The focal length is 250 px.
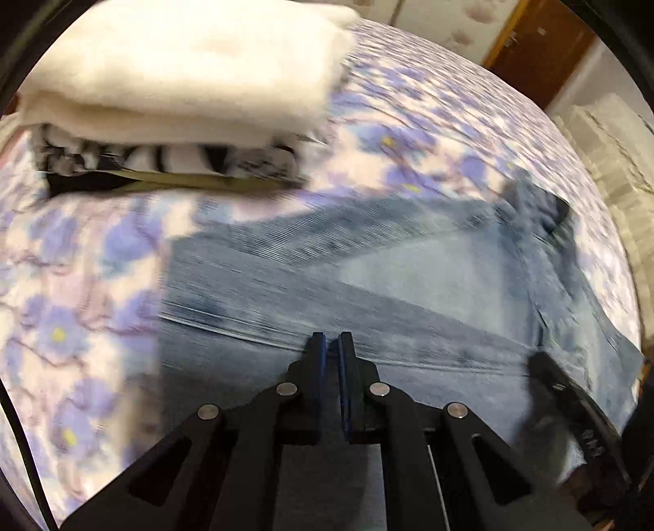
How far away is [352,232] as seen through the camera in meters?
0.144

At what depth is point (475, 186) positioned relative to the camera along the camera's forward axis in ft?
0.652

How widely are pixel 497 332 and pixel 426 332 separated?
0.200 ft

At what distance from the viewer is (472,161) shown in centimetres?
21.4

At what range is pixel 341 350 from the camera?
106mm

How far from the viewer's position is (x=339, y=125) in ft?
0.642

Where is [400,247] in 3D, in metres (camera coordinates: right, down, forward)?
(0.045, -0.018, 0.147)

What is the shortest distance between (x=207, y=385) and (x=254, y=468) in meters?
0.067

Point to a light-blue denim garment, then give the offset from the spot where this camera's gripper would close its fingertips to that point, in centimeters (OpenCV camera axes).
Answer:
[409, 278], offset (4.9, -3.4, 1.0)

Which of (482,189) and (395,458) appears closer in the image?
(395,458)

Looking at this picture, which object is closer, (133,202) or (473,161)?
(133,202)

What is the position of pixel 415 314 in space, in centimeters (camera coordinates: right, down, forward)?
(5.0, 2.1, 13.3)

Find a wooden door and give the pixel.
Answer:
[540,45]

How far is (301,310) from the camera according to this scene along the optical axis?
0.120 m

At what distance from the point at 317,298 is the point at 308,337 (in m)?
0.021

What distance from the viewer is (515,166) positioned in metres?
0.246

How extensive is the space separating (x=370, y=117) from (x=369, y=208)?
0.126 meters

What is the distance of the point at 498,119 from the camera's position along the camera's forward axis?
0.329 metres

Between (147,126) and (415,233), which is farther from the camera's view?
(415,233)

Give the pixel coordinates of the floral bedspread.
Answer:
[74,286]
